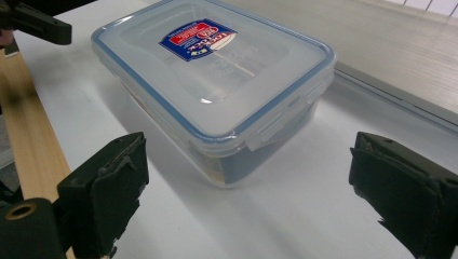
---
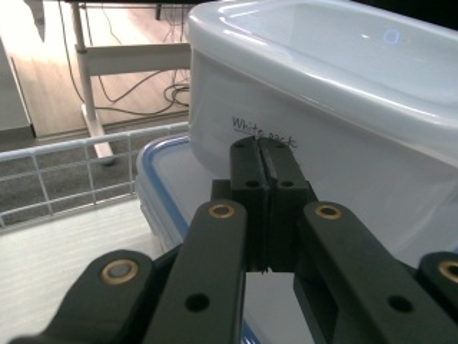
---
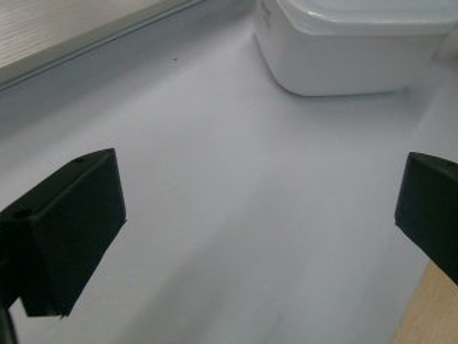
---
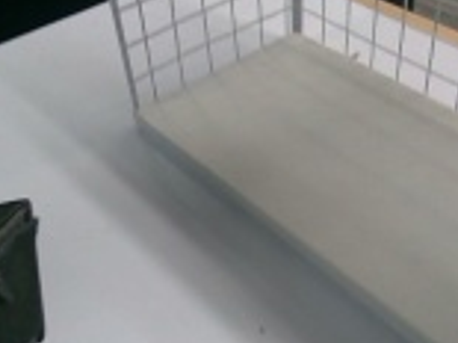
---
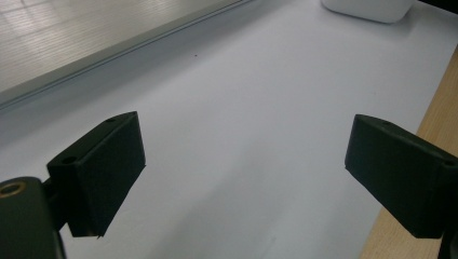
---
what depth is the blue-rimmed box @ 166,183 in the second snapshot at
141 millimetres.

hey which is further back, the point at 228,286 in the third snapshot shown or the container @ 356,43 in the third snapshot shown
The container @ 356,43 in the third snapshot shown.

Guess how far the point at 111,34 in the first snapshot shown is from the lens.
217 millimetres.

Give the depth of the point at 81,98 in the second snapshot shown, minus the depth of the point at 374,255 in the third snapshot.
1619 millimetres.

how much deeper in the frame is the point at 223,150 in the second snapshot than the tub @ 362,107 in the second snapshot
51 millimetres.

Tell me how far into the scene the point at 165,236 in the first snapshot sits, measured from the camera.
163 millimetres.

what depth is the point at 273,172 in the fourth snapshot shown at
387 millimetres.

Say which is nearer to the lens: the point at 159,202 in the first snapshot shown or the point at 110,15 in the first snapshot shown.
The point at 159,202 in the first snapshot shown.

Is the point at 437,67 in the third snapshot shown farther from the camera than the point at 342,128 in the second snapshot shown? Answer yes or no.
Yes.

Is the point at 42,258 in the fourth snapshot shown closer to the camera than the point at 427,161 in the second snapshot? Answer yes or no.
No.

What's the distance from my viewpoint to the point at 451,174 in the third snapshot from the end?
76 millimetres.

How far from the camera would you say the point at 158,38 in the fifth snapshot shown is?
254 millimetres.

